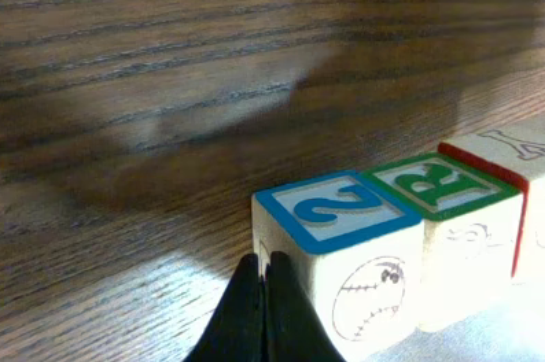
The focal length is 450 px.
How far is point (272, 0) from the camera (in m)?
0.104
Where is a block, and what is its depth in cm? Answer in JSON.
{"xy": [467, 204], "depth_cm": 10.1}
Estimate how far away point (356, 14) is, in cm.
12.2
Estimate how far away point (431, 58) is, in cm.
14.9
